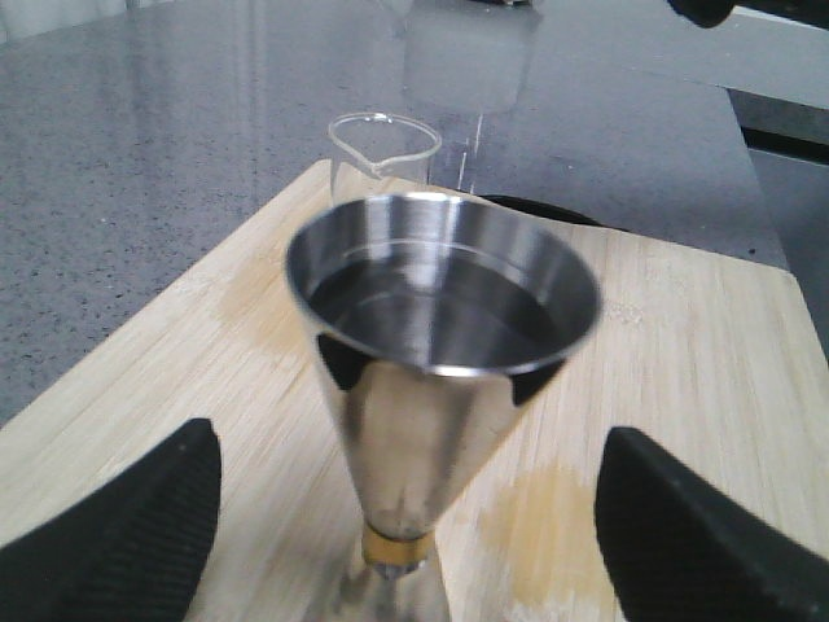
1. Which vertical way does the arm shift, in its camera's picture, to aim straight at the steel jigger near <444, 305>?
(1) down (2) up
(2) up
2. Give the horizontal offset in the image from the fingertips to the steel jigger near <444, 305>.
Right by 0.6 cm
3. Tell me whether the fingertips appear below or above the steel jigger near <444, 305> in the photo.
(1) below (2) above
(1) below
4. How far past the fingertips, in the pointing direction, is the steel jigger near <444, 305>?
1.1 cm
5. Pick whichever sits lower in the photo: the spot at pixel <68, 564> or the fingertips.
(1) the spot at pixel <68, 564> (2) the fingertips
(1) the spot at pixel <68, 564>
